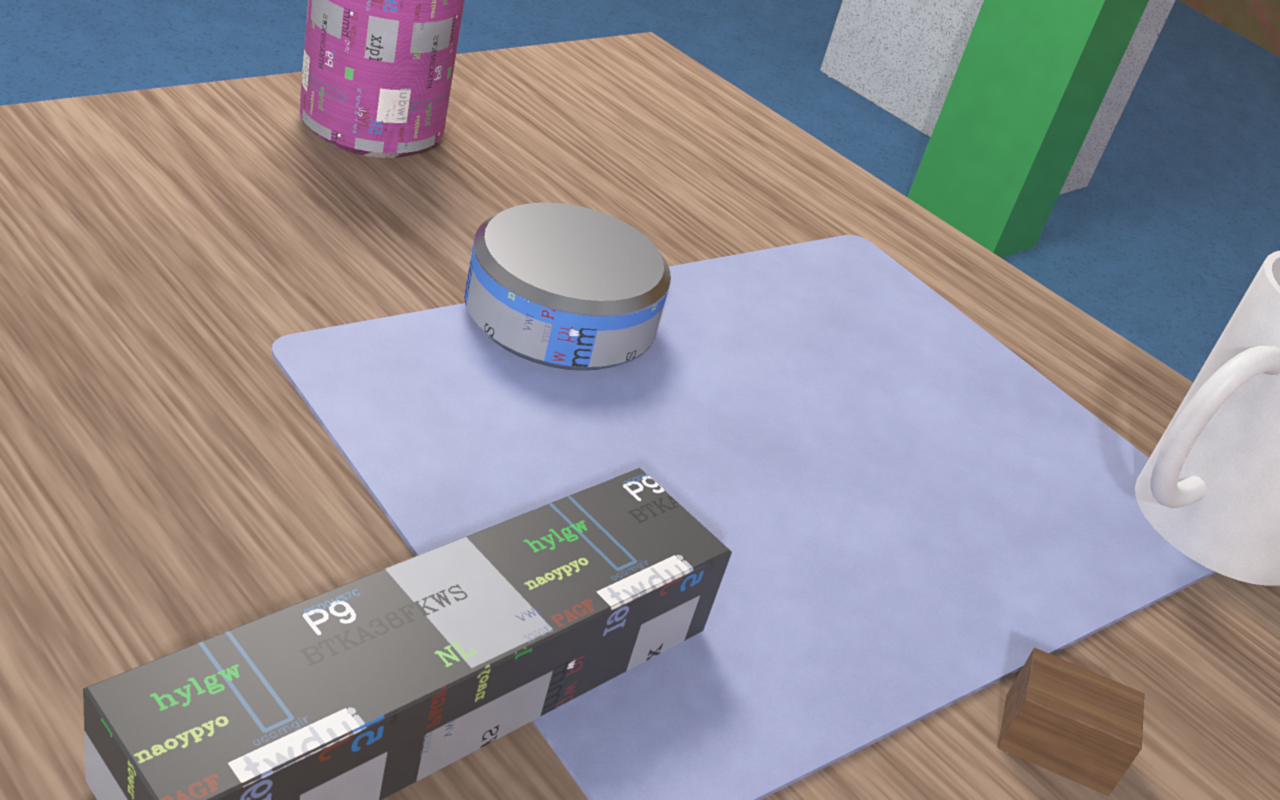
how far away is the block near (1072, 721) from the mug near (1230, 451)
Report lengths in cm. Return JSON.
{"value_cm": 15.8}
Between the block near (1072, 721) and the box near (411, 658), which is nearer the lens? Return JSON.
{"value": "box"}
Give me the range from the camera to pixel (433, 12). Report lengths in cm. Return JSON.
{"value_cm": 62.3}
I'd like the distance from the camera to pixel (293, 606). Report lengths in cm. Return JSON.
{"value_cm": 36.5}
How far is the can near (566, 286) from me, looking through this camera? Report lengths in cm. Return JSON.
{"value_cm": 53.6}
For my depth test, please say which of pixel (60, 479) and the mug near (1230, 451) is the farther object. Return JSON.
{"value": "mug near (1230, 451)"}
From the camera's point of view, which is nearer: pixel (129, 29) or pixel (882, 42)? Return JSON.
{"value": "pixel (129, 29)"}
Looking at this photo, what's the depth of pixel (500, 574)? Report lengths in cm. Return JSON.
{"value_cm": 39.3}
